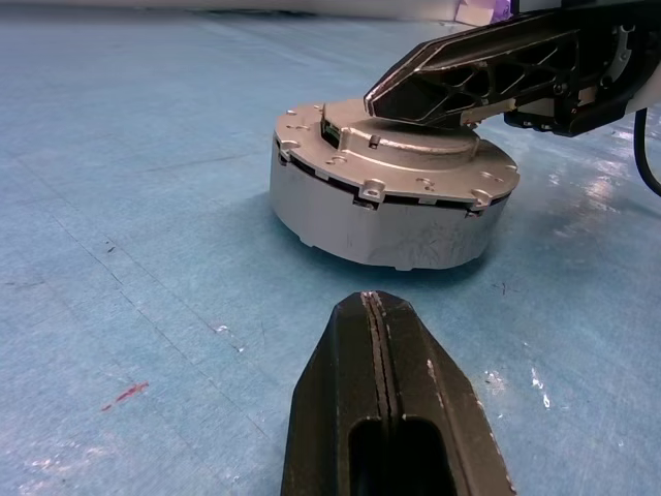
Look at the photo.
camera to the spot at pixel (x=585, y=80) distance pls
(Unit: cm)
roughly 14.0 cm
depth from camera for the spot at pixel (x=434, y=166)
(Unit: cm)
roughly 13.6 cm
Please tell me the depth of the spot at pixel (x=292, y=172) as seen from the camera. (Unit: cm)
roughly 13.4 cm
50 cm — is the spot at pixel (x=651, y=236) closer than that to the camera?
yes
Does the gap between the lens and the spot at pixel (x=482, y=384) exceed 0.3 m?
no
